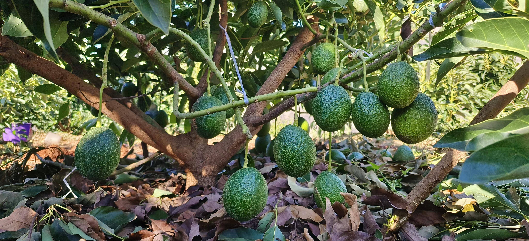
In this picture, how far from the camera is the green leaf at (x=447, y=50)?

Estimated at 49.9cm.

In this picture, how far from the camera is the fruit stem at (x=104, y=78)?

Estimated at 65.5cm.

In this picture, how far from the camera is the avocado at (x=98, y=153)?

Estimated at 67.0cm.

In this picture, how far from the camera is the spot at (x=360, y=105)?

Estimated at 58.9cm.

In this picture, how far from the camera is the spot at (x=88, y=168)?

Estimated at 67.0cm.

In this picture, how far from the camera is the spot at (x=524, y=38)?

Estimated at 41.3cm.

